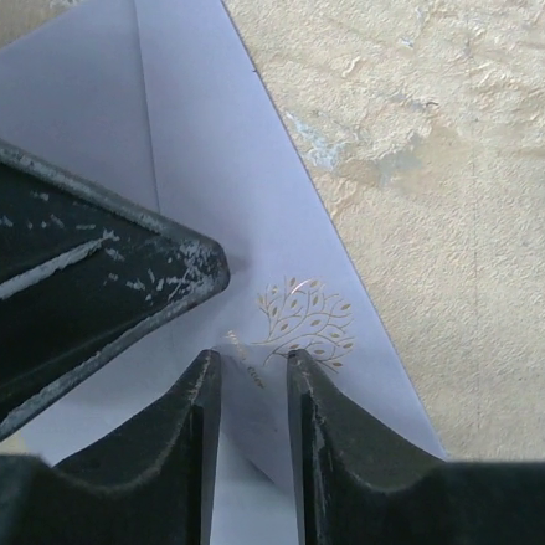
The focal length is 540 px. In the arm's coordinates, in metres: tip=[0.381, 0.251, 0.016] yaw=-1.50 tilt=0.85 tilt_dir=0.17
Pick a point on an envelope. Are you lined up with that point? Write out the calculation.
Envelope: at (127, 96)
Spot straight below the gripper: (255, 397)
Error right in the picture ~ -0.036 m
Error up in the picture ~ 0.086 m
Picture right, in the arm's axes = (cos(yaw), sin(yaw)) = (cos(-1.50), sin(-1.50)) = (0.071, -0.997)
Picture up, in the arm's axes = (-sin(yaw), cos(yaw)) = (0.997, 0.071)
Move = error right * picture right + error up * picture up = -0.036 * (0.071, -0.997) + 0.086 * (0.997, 0.071) = (0.083, 0.042) m
Goal = tip + move = (0.381, 0.251) + (0.083, 0.042) = (0.464, 0.293) m
Length of the move = sqrt(0.083**2 + 0.042**2) = 0.093 m
Lined up (within 0.02 m)? 0.093 >= 0.02, so no
